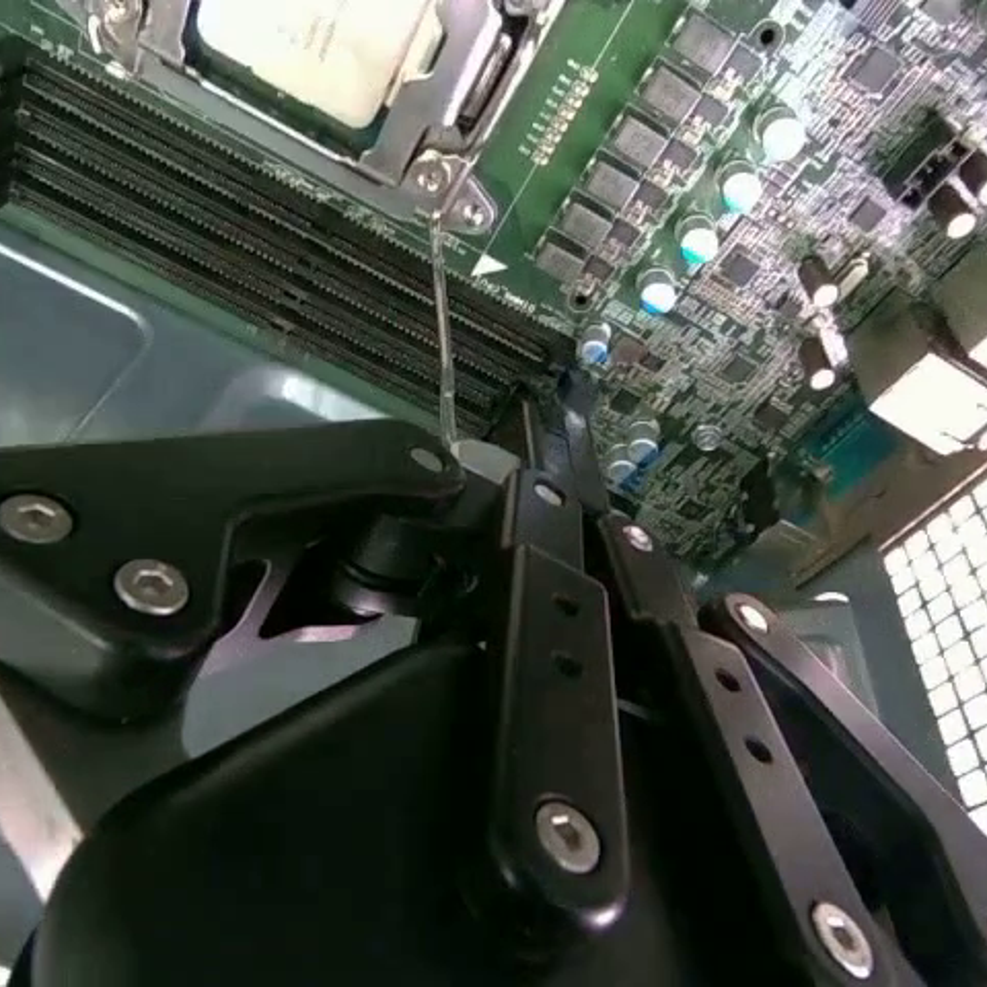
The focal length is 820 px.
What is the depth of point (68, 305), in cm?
20.0
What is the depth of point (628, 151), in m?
0.17
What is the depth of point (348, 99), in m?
0.17
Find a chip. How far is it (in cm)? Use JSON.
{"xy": [636, 142], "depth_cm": 16.6}
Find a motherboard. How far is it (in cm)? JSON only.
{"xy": [685, 190], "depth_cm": 17.8}
